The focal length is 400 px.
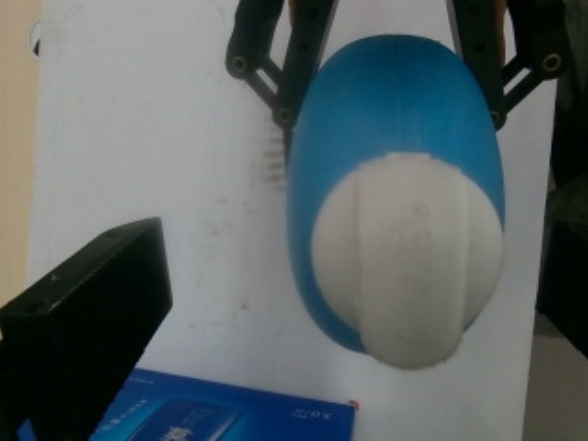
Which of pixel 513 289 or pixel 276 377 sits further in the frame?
pixel 276 377

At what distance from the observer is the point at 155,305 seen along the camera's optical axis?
3.58 inches

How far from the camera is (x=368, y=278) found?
2.68 inches

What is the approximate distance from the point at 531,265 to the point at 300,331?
21.2cm

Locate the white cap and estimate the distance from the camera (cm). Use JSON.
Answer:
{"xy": [405, 263], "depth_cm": 6.6}

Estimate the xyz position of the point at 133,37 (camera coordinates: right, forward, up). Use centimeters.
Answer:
(-16.1, 40.7, 18.4)

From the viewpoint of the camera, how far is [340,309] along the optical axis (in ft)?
0.248

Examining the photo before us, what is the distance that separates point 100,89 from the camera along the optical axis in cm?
41.6

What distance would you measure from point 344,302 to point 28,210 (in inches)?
19.24

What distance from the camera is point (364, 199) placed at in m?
0.069

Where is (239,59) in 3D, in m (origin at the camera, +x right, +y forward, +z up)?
(-0.018, 0.134, 0.054)

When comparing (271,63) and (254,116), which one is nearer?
(271,63)

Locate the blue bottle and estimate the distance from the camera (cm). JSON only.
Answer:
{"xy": [395, 118], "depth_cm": 8.4}

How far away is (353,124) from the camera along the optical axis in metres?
0.087

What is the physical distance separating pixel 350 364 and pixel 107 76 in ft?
1.222

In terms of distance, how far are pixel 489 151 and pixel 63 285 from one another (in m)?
0.089

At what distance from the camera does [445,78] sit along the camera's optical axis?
91 millimetres

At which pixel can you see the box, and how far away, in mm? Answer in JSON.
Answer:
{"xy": [226, 414], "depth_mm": 333}

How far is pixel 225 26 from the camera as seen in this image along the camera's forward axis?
38.7 cm

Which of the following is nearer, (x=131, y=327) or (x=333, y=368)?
(x=131, y=327)
